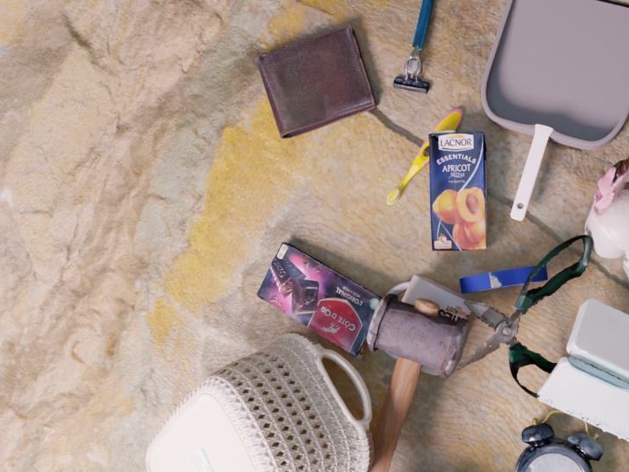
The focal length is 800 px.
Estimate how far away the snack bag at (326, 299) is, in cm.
92.2
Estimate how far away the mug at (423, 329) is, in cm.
89.4
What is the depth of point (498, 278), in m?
0.853
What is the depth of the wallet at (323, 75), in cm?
92.4
